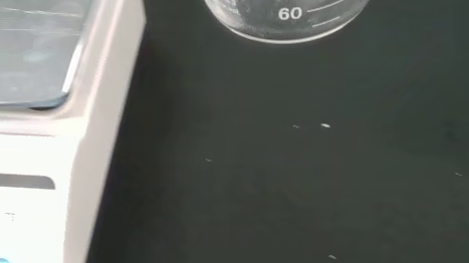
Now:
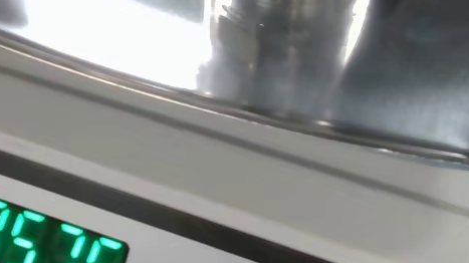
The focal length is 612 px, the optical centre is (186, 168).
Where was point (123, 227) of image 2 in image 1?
out of view
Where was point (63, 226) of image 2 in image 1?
out of view
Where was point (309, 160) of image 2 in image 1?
out of view
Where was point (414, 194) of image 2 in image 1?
[45, 133]
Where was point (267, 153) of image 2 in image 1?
out of view
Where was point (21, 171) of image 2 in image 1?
out of view
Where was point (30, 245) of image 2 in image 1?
out of view
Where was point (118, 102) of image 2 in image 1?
out of view
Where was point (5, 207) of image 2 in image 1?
out of view
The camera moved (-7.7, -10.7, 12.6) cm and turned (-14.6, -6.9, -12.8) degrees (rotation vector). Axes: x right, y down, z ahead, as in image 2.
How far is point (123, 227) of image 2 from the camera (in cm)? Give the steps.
Match in image 1: out of view, so can't triangulate
Estimated depth: about 16.4 cm
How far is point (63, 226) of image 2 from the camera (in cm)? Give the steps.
Match in image 1: out of view, so can't triangulate
Estimated depth: about 16.7 cm
